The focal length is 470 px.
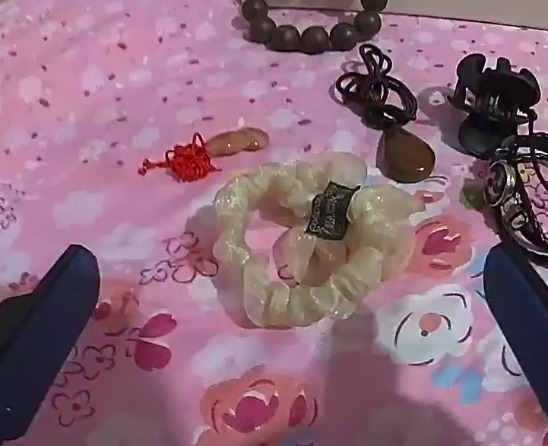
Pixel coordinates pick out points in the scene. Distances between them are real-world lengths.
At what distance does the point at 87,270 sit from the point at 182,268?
8.1 centimetres

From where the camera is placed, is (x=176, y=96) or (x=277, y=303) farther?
(x=176, y=96)

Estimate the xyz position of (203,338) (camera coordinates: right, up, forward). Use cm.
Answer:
(-2.5, -4.3, 16.8)

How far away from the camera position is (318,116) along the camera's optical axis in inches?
9.86

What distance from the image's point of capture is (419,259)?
0.183 m

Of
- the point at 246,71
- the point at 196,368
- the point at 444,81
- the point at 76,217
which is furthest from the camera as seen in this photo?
the point at 246,71

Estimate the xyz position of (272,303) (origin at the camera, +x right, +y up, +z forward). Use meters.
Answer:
(-0.001, -0.027, 0.158)

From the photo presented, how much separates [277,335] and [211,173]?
92 mm

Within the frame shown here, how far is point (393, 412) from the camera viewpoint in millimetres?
143

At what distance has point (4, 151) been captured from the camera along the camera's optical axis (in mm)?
236

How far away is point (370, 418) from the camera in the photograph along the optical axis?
5.64 inches

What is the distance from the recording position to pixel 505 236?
184 mm

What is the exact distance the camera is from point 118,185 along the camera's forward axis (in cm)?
22.2

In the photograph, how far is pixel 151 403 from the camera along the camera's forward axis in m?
0.152

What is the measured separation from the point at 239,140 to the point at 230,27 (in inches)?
5.28

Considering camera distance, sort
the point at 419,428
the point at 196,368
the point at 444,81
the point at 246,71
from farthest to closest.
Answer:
the point at 246,71
the point at 444,81
the point at 196,368
the point at 419,428

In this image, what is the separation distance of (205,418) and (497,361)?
0.101 metres

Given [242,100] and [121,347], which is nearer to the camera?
[121,347]

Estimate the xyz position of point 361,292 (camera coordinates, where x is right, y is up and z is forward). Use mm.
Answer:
(28, -23, 150)

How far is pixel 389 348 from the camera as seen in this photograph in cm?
15.9

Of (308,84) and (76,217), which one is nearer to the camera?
(76,217)

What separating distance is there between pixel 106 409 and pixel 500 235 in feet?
0.553

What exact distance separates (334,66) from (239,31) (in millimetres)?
85
